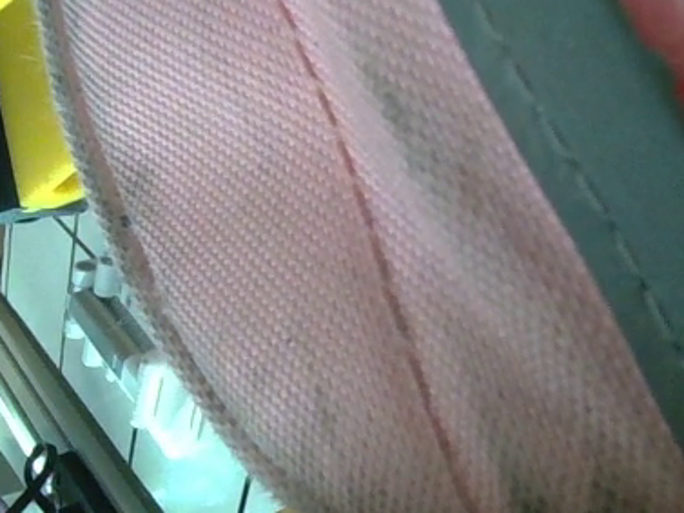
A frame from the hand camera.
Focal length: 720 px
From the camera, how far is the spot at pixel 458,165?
65 mm from the camera.
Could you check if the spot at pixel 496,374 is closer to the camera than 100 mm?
yes
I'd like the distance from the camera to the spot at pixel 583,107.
Looks like 59 mm.
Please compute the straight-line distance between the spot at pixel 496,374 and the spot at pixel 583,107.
About 25 mm.
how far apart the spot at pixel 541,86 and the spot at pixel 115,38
Just about 50 mm.
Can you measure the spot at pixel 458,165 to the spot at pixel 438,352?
roughly 18 mm
